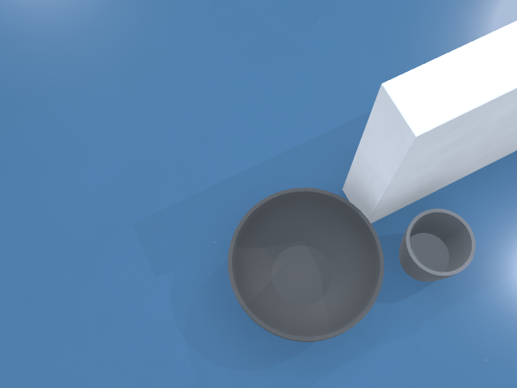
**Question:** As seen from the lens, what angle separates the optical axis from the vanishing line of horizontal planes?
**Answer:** 71°.

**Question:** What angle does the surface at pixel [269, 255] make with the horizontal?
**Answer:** 34°.

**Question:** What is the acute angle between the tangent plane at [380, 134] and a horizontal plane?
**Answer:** 90°.

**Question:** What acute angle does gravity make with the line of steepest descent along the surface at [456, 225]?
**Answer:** 3°.

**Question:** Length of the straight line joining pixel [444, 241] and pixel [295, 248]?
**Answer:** 10.7 cm.

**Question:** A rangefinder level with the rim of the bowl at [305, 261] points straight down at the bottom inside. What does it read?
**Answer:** 4.3 cm.

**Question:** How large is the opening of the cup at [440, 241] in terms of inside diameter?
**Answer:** 4.0 cm.

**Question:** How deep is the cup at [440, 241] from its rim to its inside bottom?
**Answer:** 3.8 cm.

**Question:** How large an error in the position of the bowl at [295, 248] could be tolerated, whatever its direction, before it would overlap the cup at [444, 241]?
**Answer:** 1.7 cm.

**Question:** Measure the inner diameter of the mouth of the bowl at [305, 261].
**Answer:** 9.5 cm.

